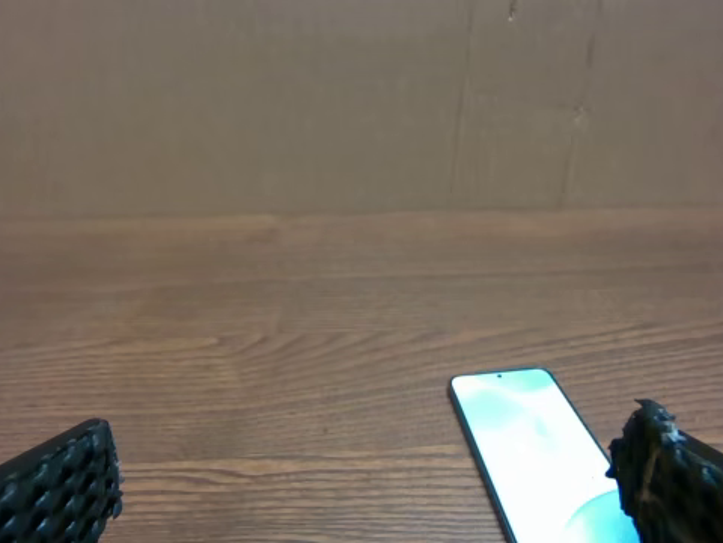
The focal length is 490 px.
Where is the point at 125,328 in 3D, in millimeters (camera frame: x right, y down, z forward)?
(-199, 48, 410)

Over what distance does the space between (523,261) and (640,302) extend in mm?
115

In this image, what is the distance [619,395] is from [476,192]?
33.9 centimetres

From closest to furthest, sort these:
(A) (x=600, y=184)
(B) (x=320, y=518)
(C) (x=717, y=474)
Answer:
(C) (x=717, y=474), (B) (x=320, y=518), (A) (x=600, y=184)

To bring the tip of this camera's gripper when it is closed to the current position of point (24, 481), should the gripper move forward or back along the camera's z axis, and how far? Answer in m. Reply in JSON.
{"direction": "back", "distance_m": 0.025}

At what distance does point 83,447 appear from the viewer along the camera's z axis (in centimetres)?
8.4

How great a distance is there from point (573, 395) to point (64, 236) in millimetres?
559

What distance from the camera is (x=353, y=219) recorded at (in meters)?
0.61

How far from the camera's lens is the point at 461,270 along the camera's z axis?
19.62 inches

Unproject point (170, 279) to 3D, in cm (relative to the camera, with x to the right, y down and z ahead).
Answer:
(-18.8, 0.8, 48.0)

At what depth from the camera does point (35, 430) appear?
1.025ft

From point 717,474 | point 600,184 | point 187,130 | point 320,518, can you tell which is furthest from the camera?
point 600,184

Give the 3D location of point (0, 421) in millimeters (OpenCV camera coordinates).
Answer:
(-240, 100, 319)

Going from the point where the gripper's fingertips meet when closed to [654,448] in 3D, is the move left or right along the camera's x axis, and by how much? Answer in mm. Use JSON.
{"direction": "right", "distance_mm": 52}

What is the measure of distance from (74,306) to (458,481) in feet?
1.19

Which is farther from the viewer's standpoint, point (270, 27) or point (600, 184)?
point (600, 184)

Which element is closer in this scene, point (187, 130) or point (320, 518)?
point (320, 518)

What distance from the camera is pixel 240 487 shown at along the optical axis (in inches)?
10.93

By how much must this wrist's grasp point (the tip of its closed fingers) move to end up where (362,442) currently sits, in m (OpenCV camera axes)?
(0.003, 0.074, 0.213)

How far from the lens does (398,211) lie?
0.63m

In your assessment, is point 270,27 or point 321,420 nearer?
point 321,420

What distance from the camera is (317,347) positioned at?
38.9 cm

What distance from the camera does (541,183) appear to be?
0.62 meters

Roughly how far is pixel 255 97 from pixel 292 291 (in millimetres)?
243

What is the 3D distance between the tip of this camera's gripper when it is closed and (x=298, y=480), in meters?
0.21

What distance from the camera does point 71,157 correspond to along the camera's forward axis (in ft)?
1.88

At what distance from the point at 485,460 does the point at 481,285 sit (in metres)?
0.21
